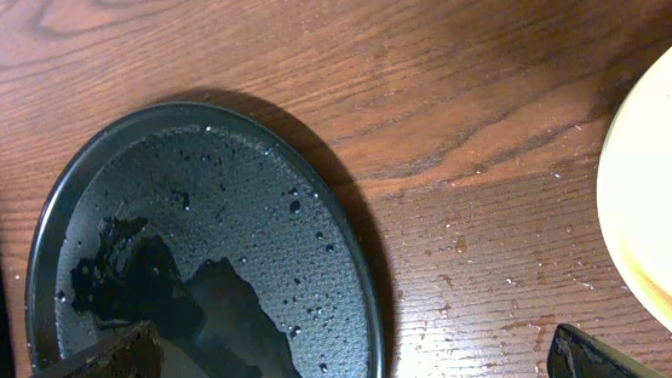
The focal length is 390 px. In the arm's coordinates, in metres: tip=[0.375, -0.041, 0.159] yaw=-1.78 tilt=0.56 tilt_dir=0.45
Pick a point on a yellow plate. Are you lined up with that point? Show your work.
Yellow plate: at (670, 167)
Where the gripper would land: (447, 270)
Offset right in the image ≈ 0.116 m
Offset up in the image ≈ 0.061 m
Image right, in the arm's axes = (cos(yaw), sin(yaw)) = (cos(-1.78), sin(-1.78)) = (-0.208, -0.978)
Image up, in the arm's axes = (-sin(yaw), cos(yaw)) = (0.978, -0.208)
Move = offset right * image right + offset up * image up = 0.116 * (-0.208, -0.978) + 0.061 * (0.978, -0.208) = (0.036, -0.126) m
New position = tip + move = (0.375, -0.041) + (0.036, -0.126) = (0.411, -0.167) m
Length of the move = sqrt(0.036^2 + (-0.126)^2) = 0.131 m
Lined up (within 0.02 m)? 0.131 >= 0.02, so no
